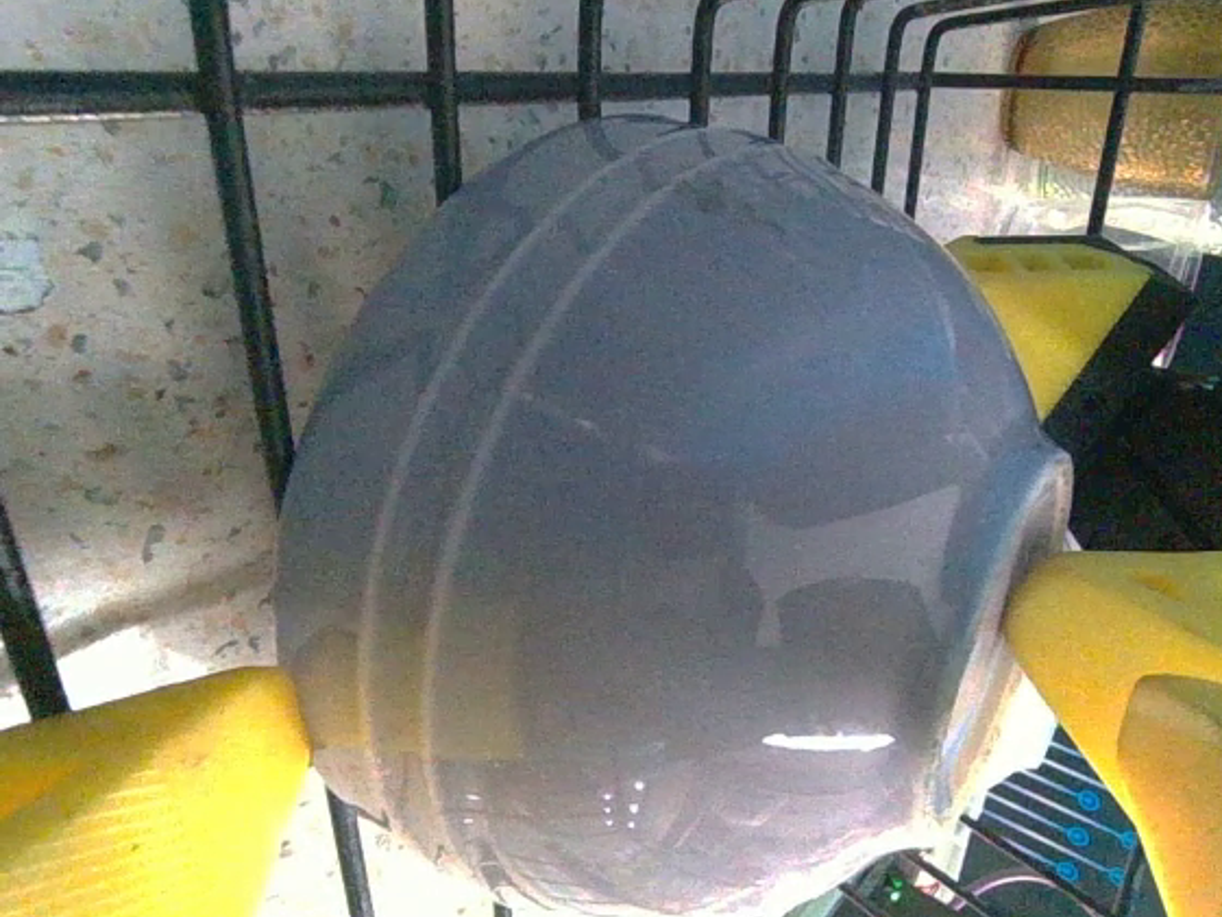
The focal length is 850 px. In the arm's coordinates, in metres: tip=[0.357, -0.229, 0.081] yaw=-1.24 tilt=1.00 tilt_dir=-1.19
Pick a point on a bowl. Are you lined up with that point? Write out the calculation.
Bowl: pixel (654, 519)
Spot straight below the gripper: (708, 719)
Error right in the image ~ -0.005 m
Error up in the image ~ 0.027 m
Image right, in the arm's axes = (cos(yaw), sin(yaw)) = (cos(-1.24), sin(-1.24)) = (0.325, -0.946)
Image up, in the arm's axes = (-sin(yaw), cos(yaw)) = (0.946, 0.325)
Move = error right * image right + error up * image up = -0.005 * (0.325, -0.946) + 0.027 * (0.946, 0.325) = (0.024, 0.014) m
New position = tip + move = (0.357, -0.229) + (0.024, 0.014) = (0.381, -0.215) m
Length of the move = sqrt(0.024**2 + 0.014**2) = 0.028 m
Lined up (within 0.02 m)? 0.028 >= 0.02, so no
